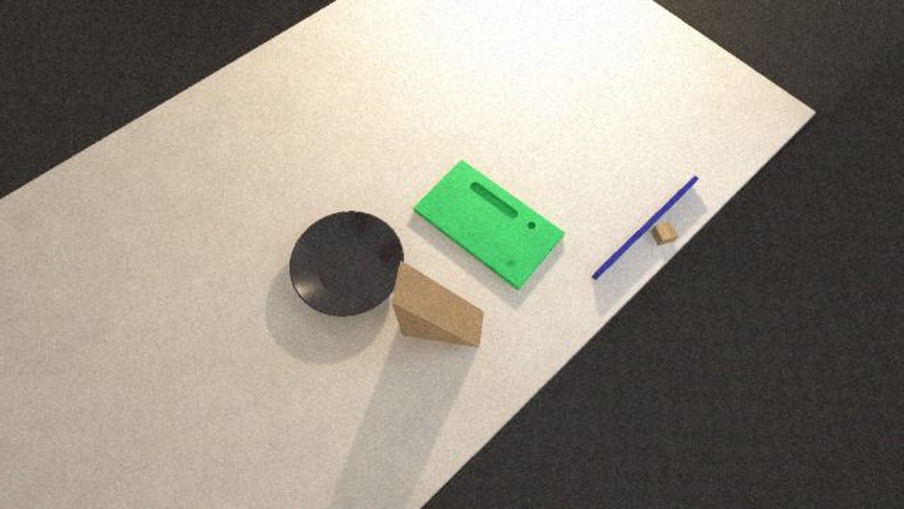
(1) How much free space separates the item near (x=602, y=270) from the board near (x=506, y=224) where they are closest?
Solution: 74 mm.
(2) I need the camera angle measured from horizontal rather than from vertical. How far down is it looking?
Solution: 67°.
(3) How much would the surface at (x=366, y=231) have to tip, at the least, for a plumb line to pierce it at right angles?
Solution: 29°.
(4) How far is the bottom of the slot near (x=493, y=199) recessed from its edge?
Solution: 12 mm.
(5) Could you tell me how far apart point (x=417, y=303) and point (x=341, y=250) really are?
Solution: 214 mm.
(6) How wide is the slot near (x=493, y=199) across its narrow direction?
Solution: 18 mm.
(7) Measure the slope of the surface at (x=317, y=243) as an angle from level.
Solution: 29°.
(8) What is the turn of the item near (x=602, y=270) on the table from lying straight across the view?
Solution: 43°.
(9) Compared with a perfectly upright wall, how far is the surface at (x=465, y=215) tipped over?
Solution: 90°.
